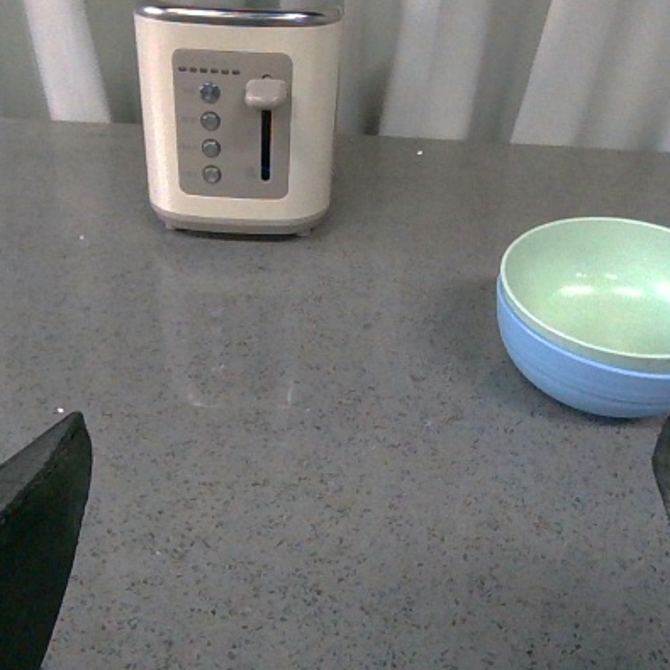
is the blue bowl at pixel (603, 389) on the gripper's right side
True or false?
true
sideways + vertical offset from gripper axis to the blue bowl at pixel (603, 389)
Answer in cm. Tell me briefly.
It's 14.7 cm right and 14.7 cm down.
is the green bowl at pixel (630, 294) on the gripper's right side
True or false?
true
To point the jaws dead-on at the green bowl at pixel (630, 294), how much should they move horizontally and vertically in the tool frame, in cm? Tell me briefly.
Move 20.3 cm right and 14.8 cm down.
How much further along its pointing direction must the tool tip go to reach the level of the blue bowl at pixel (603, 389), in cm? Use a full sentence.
The approach-axis offset between the TCP and the blue bowl at pixel (603, 389) is 20.1 cm.
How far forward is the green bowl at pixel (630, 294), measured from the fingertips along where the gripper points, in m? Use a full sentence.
The remaining forward travel before the fingers are even with the green bowl at pixel (630, 294) is 0.301 m.
